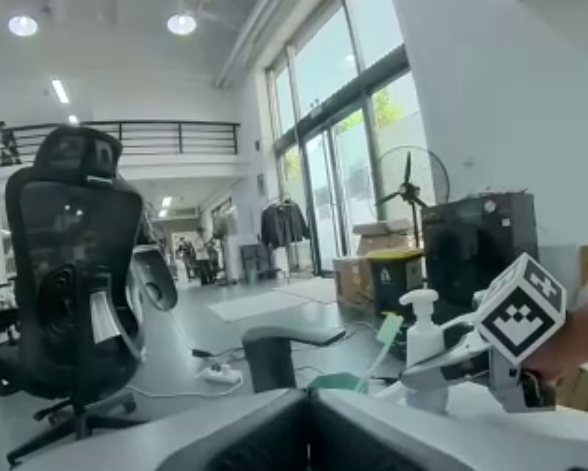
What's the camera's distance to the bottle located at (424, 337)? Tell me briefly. From where the picture was taken, the bottle located at (424, 337) is about 0.342 meters away.
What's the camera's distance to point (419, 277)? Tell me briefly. From where the picture was taken, point (419, 277) is about 2.181 meters away.
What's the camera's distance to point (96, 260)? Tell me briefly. From where the picture was taken, point (96, 260) is about 0.850 meters away.
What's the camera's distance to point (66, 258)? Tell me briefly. From where the picture was taken, point (66, 258) is about 0.760 meters away.
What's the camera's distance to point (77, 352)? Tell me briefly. From where the picture was taken, point (77, 352) is about 0.703 meters away.
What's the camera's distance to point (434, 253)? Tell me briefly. From where the picture was taken, point (434, 253) is about 1.793 meters away.
